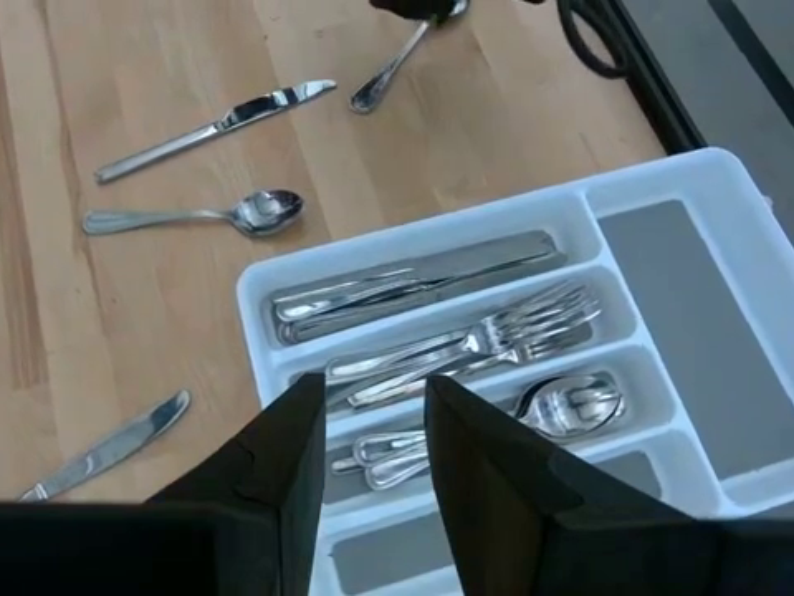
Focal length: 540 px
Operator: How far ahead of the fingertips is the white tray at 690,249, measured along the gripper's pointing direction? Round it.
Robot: 32 centimeters from the fingertips.
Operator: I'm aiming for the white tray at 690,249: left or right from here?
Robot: I'm going with right.
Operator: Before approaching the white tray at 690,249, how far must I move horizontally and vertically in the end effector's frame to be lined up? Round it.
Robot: Move 28 centimeters to the right and 6 centimeters down.
